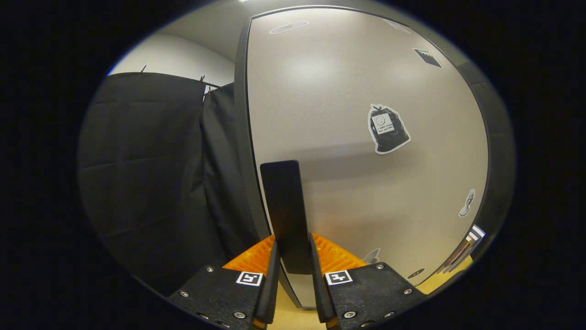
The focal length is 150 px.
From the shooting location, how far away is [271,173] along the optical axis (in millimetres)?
115
